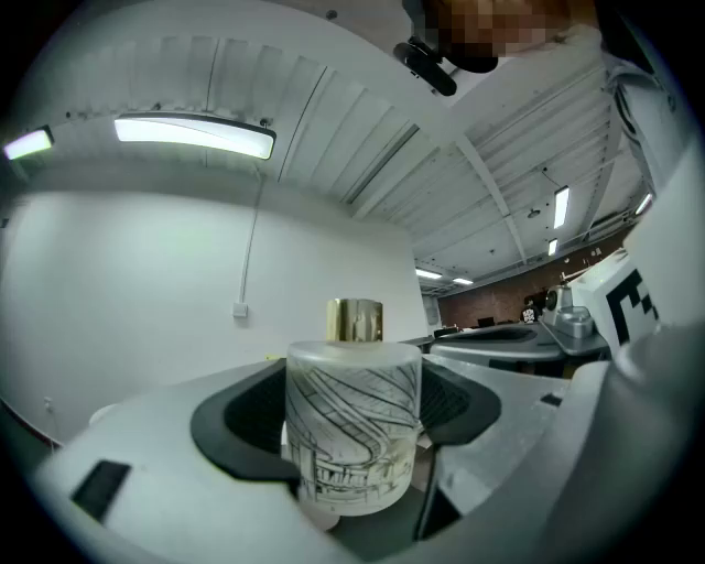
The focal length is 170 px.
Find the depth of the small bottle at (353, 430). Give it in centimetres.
5 centimetres.
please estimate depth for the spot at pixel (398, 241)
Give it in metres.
1.97 metres.
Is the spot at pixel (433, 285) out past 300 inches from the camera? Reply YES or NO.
NO.
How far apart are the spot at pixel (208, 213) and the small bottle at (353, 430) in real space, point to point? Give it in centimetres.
139 centimetres.
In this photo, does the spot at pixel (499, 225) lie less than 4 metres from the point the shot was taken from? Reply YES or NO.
YES.
